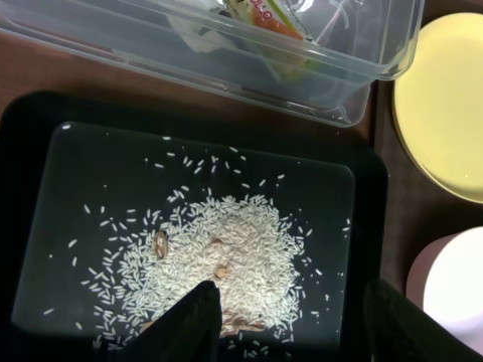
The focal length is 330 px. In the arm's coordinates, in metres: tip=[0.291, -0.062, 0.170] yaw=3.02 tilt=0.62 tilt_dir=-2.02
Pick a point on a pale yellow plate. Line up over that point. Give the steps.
Pale yellow plate: pixel (478, 102)
Spot straight below the gripper: (238, 250)
Error right in the picture: about 0.234 m
Error up in the picture: about 0.145 m
Picture right, in the arm's axes = (cos(yaw), sin(yaw)) = (cos(3.02), sin(3.02)) = (-0.993, 0.121)
Picture up, in the arm's axes = (-sin(yaw), cos(yaw)) = (-0.121, -0.993)
Move = error right * picture right + error up * picture up = 0.234 * (-0.993, 0.121) + 0.145 * (-0.121, -0.993) = (-0.250, -0.116) m
Target = tip + move = (0.291, -0.062) + (-0.250, -0.116) = (0.041, -0.178) m
Distance to move = sqrt((-0.250)^2 + (-0.116)^2) = 0.276 m
Already lined up (within 0.02 m)? 0.276 >= 0.02, so no
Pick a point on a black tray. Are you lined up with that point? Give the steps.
Black tray: pixel (55, 164)
Spot straight below the gripper: (238, 250)
Error right in the picture: about -0.139 m
Error up in the picture: about 0.064 m
Picture right, in the arm's axes = (cos(yaw), sin(yaw)) = (cos(3.02), sin(3.02)) = (-0.993, 0.121)
Picture up, in the arm's axes = (-sin(yaw), cos(yaw)) = (-0.121, -0.993)
Move = error right * picture right + error up * picture up = -0.139 * (-0.993, 0.121) + 0.064 * (-0.121, -0.993) = (0.130, -0.080) m
Target = tip + move = (0.291, -0.062) + (0.130, -0.080) = (0.421, -0.142) m
Distance to move = sqrt(0.130^2 + (-0.080)^2) = 0.153 m
Lined up (within 0.02 m)? 0.153 >= 0.02, so no
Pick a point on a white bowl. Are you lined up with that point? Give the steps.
White bowl: pixel (478, 287)
Spot straight below the gripper: (238, 250)
Error right in the picture: about 0.222 m
Error up in the picture: about -0.034 m
Picture right, in the arm's axes = (cos(yaw), sin(yaw)) = (cos(3.02), sin(3.02)) = (-0.993, 0.121)
Picture up, in the arm's axes = (-sin(yaw), cos(yaw)) = (-0.121, -0.993)
Move = error right * picture right + error up * picture up = 0.222 * (-0.993, 0.121) + (-0.034) * (-0.121, -0.993) = (-0.216, 0.061) m
Target = tip + move = (0.291, -0.062) + (-0.216, 0.061) = (0.075, -0.001) m
Distance to move = sqrt((-0.216)^2 + 0.061^2) = 0.224 m
Lined up (within 0.02 m)? 0.224 >= 0.02, so no
